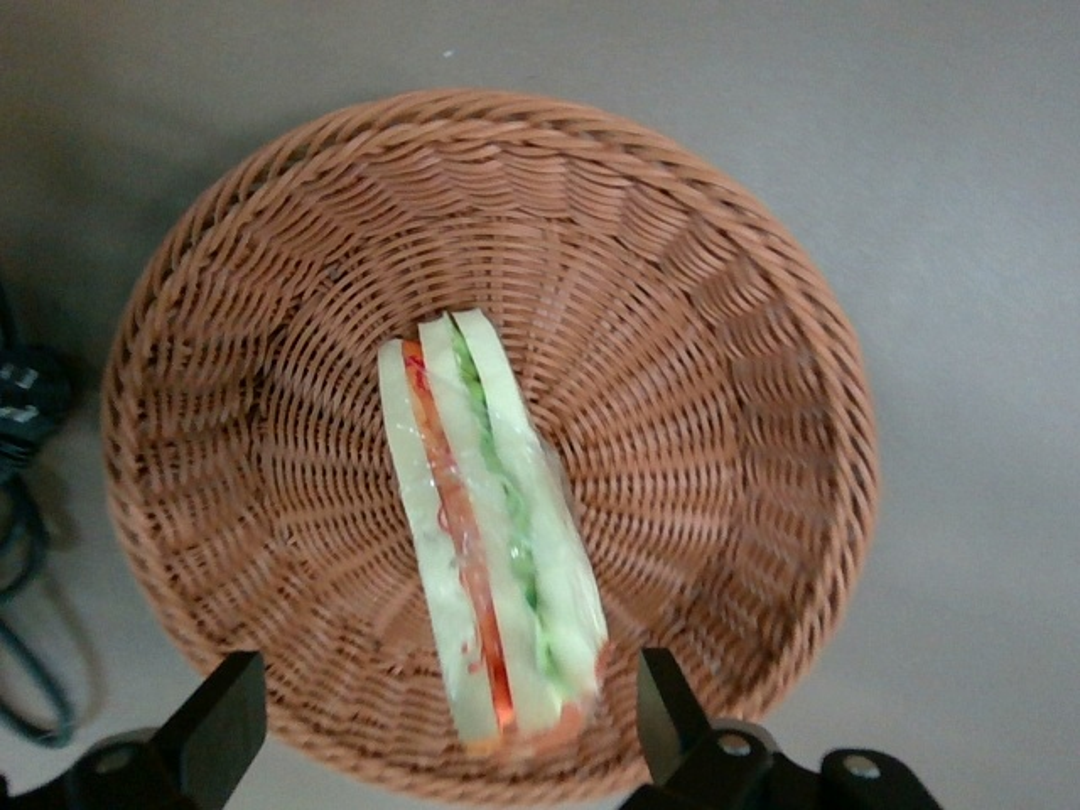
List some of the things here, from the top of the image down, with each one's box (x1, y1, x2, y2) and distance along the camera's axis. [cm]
brown wicker basket: [103, 91, 876, 805], 27.3 cm
wrapped sandwich: [378, 310, 608, 753], 21.3 cm

